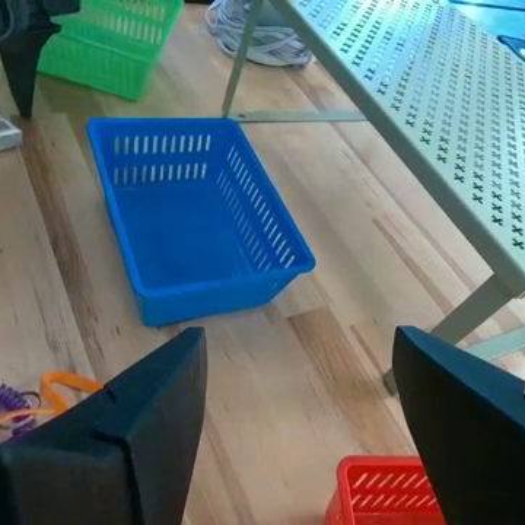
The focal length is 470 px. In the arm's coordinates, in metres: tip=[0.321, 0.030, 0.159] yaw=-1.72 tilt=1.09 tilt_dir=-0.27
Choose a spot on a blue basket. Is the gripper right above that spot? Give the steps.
Blue basket: at (194, 212)
Spot straight below the gripper: (208, 522)
Error right in the image ≈ -0.030 m
Error up in the image ≈ 0.217 m
Image right, in the arm's axes = (cos(yaw), sin(yaw)) = (cos(-1.72), sin(-1.72)) = (-0.149, -0.989)
Image up, in the arm's axes = (-sin(yaw), cos(yaw)) = (0.989, -0.149)
Move = error right · image right + error up · image up = -0.030 · (-0.149, -0.989) + 0.217 · (0.989, -0.149) = (0.219, -0.003) m
Target = tip + move = (0.321, 0.030) + (0.219, -0.003) = (0.540, 0.027) m
Length of the move = √(0.219² + (-0.003)²) = 0.219 m
Lined up (within 0.02 m)? 0.219 ≥ 0.02, so no
